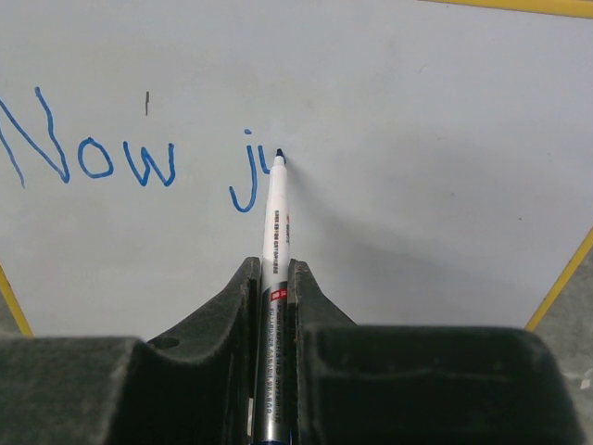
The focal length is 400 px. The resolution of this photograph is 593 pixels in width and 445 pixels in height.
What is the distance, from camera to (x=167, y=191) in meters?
0.205

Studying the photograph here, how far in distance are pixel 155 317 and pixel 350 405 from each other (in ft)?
0.839

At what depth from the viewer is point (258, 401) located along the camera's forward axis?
100 millimetres

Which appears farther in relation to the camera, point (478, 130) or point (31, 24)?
point (478, 130)

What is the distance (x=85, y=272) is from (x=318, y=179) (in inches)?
5.92

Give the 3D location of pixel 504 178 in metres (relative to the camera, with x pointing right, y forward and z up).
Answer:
(0.106, 0.204, 0.022)

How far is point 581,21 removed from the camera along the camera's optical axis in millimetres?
159

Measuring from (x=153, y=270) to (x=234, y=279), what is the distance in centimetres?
12.9

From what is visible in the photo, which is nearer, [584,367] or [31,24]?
[31,24]

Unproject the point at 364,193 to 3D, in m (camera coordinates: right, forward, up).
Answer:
(0.035, 0.208, 0.015)

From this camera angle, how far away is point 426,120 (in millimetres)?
184

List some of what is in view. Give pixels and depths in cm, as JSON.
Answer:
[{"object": "marker", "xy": [274, 223], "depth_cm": 15.2}]

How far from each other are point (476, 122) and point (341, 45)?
7.3cm

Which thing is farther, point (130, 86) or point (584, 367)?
point (584, 367)

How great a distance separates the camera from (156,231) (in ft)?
0.725

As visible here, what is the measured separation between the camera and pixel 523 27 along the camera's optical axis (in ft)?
0.526

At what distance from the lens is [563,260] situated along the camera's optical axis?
0.792ft

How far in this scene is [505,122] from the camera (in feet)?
0.609
